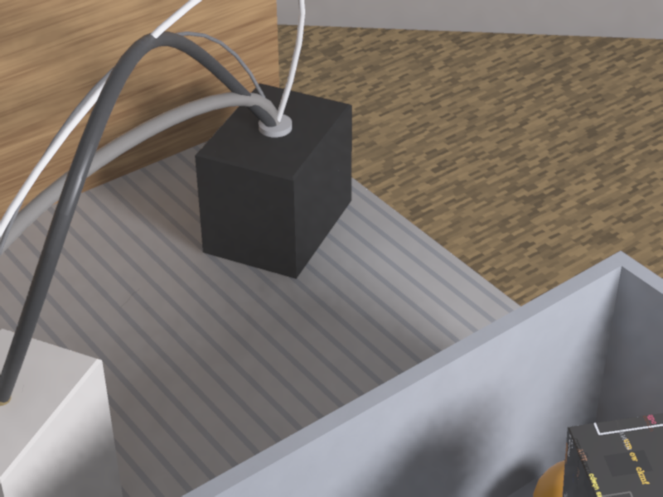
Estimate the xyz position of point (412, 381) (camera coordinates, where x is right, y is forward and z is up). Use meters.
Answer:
(0.048, 0.808, -0.079)

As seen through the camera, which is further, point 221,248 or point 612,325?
point 221,248

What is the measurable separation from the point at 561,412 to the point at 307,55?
2.336 m

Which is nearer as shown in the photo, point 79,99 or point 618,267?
point 618,267

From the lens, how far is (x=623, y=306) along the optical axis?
90.5cm

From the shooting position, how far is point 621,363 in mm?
931

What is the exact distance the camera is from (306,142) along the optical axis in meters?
1.115

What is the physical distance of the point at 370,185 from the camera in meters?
2.801

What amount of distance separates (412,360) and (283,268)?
0.145m

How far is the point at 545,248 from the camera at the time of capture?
2638 mm

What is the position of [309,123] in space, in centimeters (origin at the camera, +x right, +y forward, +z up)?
(-1.8, 113.5, 10.3)

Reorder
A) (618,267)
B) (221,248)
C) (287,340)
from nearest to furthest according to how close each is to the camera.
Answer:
(618,267) → (287,340) → (221,248)

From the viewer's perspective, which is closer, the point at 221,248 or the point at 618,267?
the point at 618,267

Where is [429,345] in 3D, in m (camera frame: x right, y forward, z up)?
(0.077, 1.080, -0.077)

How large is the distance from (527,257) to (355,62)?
780 mm

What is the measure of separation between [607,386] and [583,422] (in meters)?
0.035

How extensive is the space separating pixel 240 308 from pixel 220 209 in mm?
84

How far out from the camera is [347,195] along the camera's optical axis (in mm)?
1210

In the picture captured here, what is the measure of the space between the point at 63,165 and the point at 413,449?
50.4cm

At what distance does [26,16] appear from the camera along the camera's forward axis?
1107mm

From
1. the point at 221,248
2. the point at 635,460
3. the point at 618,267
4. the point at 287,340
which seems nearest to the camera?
the point at 635,460

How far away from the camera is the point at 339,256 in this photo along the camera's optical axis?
1.167 meters

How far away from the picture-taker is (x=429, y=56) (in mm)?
3191
